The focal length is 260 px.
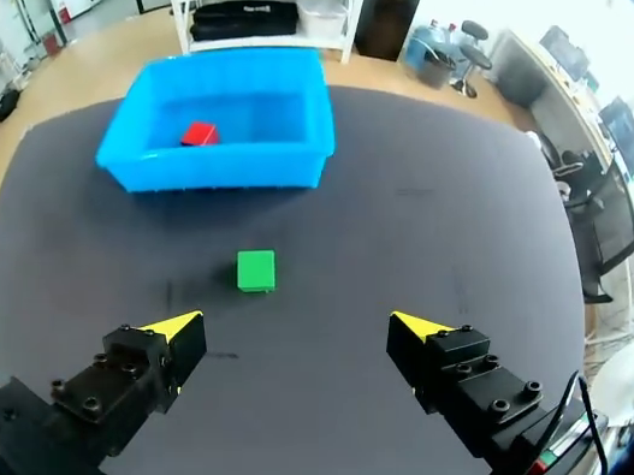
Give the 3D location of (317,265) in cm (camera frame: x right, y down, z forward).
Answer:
(0.0, 2.6, 23.6)

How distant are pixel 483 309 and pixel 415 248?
0.116 m

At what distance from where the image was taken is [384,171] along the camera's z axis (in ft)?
0.932

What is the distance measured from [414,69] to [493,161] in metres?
1.748

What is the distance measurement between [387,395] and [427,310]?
0.093 metres

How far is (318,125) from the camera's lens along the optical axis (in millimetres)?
226

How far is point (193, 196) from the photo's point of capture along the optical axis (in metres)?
0.243

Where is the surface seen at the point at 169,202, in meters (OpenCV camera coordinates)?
(-0.157, -0.036, 0.237)

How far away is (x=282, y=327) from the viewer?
0.212 metres

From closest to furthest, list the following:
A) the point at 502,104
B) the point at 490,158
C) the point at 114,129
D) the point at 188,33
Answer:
the point at 114,129
the point at 490,158
the point at 188,33
the point at 502,104

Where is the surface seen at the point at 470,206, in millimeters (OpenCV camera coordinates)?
(201, -39, 288)

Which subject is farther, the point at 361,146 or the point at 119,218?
the point at 361,146

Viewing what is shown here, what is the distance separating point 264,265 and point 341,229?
0.291 ft

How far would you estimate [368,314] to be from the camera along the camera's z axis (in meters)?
0.226

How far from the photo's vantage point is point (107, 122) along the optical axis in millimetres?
260

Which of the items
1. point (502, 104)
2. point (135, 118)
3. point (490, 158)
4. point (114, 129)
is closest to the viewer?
point (114, 129)

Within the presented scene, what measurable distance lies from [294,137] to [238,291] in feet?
0.595

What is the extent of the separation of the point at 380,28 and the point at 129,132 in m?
1.845

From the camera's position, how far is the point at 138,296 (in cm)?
19.8

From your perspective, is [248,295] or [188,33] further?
[188,33]

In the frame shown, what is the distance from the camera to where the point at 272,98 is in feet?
0.983

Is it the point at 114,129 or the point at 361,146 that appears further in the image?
the point at 361,146

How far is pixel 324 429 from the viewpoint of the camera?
0.183 metres
